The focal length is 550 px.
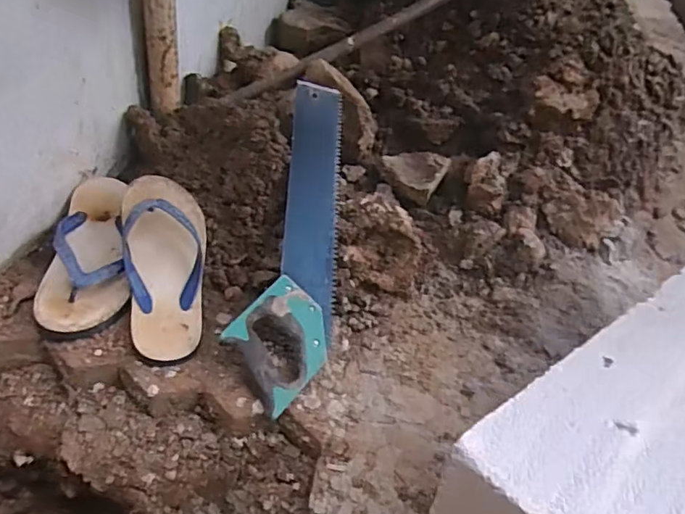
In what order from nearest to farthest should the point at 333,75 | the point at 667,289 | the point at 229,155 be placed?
the point at 667,289, the point at 229,155, the point at 333,75

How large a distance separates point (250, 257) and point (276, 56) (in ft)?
1.525

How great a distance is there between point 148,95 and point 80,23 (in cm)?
18.4

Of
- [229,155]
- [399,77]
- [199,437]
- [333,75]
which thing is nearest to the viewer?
[199,437]

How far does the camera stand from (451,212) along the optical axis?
0.932 m

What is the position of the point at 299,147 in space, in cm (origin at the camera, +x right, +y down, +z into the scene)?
(-6.6, -15.8, 79.1)

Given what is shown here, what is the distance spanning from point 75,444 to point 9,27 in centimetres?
47.1

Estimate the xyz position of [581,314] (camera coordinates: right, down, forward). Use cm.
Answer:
(32.8, 8.1, 78.9)

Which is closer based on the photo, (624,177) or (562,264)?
(562,264)

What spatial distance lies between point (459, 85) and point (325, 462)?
75.5cm

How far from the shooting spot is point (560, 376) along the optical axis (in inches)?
16.94

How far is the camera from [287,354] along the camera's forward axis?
2.194 ft

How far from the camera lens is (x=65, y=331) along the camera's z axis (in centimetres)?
60.6

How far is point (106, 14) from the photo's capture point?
0.714 m

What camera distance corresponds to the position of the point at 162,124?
0.847m

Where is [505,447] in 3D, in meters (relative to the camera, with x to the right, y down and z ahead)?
(0.105, 0.125, 0.366)

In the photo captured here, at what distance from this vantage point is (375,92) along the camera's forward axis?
1.073 metres

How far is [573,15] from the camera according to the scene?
3.491 ft

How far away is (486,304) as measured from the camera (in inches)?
31.42

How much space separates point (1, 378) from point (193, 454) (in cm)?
24.8

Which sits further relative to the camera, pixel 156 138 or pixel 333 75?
pixel 333 75

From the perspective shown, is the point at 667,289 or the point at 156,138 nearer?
the point at 667,289

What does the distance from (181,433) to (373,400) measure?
22.5 centimetres
